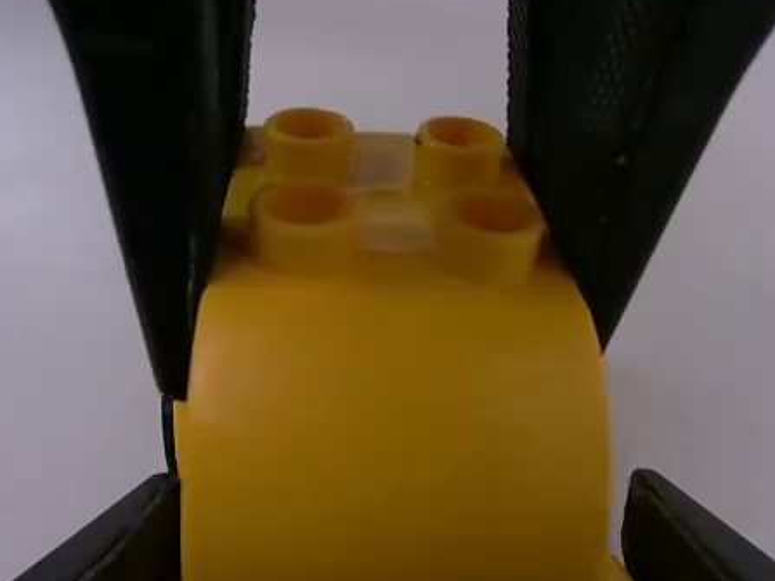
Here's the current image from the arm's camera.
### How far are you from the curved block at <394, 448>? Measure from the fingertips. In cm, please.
The curved block at <394, 448> is 4.7 centimeters away.

